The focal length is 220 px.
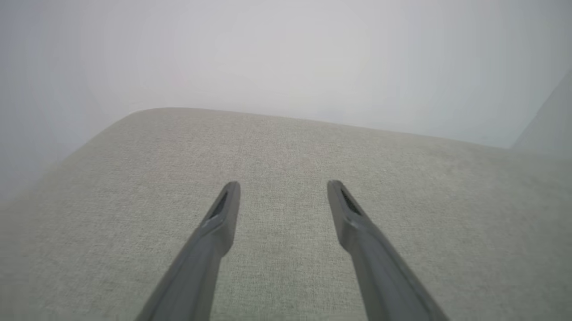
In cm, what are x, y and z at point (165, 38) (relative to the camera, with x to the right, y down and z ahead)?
(-27.4, -27.0, 50.4)

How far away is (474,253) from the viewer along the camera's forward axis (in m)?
0.210

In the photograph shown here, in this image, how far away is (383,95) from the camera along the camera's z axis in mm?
575

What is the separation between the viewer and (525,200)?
283mm

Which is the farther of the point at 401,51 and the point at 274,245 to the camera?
the point at 401,51

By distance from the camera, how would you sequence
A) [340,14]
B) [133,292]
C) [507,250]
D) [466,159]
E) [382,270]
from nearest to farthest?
[382,270]
[133,292]
[507,250]
[466,159]
[340,14]

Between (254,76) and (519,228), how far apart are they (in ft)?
1.786

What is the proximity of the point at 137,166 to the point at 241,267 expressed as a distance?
19.8 centimetres

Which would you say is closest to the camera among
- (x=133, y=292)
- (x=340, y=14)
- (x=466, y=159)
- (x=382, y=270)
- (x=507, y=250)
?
(x=382, y=270)

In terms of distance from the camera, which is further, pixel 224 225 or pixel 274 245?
pixel 274 245

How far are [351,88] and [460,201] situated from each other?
38.0cm

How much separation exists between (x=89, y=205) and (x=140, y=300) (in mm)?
130

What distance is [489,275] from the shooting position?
194 millimetres

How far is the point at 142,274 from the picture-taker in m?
0.174

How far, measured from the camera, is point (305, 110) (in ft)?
1.971

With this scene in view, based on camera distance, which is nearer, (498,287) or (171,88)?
(498,287)

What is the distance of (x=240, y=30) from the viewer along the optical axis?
0.495 metres

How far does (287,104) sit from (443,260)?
0.476m

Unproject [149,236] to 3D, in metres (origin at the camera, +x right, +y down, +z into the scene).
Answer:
(-0.123, 0.075, 0.200)

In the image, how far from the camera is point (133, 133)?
0.355 metres

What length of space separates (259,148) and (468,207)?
27.8cm

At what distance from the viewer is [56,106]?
59.1cm

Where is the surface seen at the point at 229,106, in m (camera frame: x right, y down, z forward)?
(-0.148, -0.130, 0.593)
